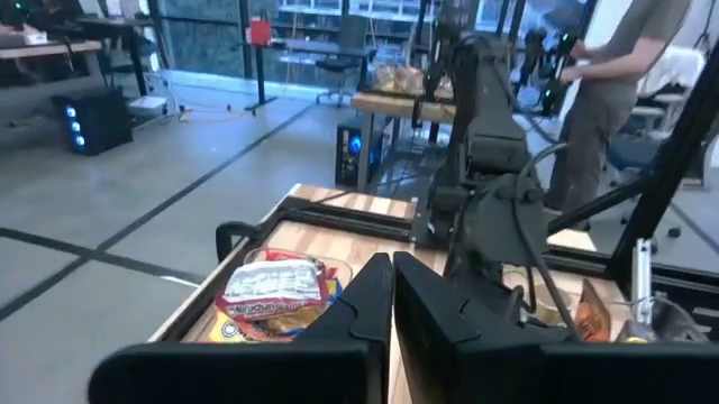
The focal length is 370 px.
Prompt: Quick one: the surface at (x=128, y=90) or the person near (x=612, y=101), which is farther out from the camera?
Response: surface at (x=128, y=90)

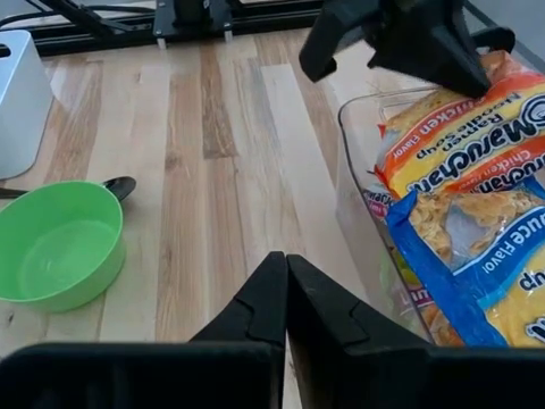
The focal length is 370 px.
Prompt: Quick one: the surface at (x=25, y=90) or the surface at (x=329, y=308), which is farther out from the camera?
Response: surface at (x=25, y=90)

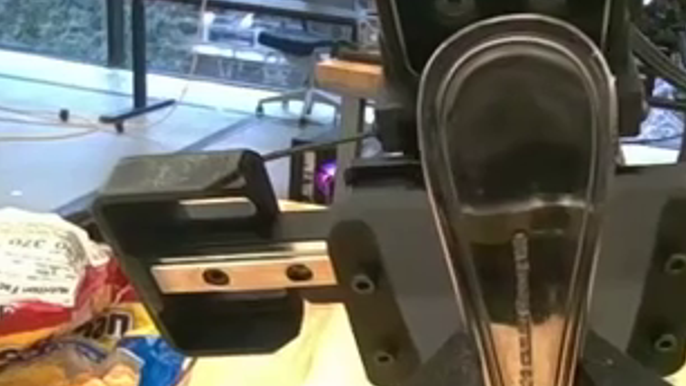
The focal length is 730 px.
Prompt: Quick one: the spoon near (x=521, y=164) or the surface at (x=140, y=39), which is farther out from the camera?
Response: surface at (x=140, y=39)

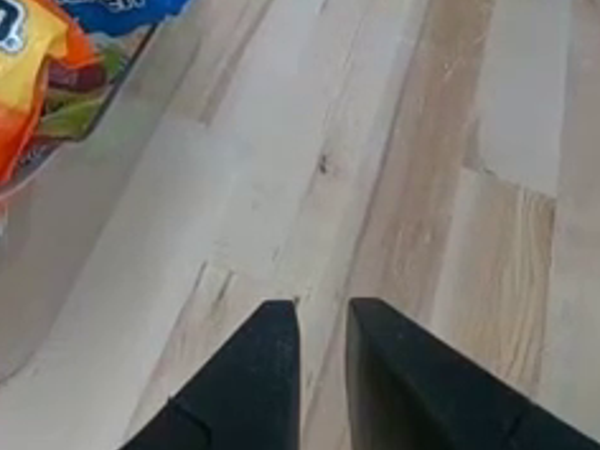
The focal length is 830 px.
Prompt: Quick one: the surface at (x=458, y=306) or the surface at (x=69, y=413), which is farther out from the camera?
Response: surface at (x=458, y=306)

